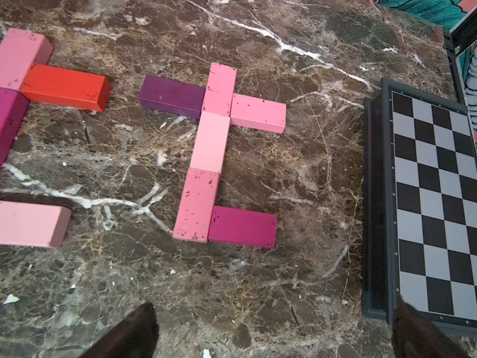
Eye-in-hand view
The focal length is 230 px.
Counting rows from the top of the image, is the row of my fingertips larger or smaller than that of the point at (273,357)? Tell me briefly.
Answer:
The row number is smaller for the fingertips.
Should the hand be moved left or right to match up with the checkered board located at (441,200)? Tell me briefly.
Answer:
Easy: right.
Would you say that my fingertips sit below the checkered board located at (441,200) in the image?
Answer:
Yes.
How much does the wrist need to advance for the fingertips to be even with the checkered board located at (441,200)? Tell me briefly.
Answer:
Still 0.153 metres.
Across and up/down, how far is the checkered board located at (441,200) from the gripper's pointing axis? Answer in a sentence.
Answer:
You'd move 0.177 metres right and 0.042 metres down.
